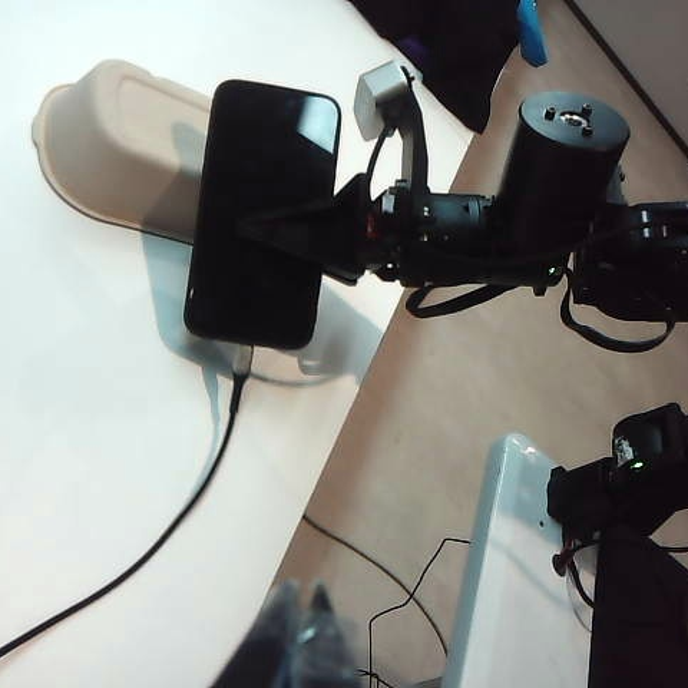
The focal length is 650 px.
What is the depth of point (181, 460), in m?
0.395
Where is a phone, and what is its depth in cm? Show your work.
Pixel: (273, 135)
Endpoints: (246, 343), (279, 88)
Apparent size = sqrt((279 - 246)**2 + (343 - 88)**2) = 257 px
Real size ~ 16.7 cm
Distance = focal length * real size / apparent size = 650 * 16.7 / 257 = 42.2 cm
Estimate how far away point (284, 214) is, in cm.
40.5
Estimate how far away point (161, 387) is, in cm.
40.8
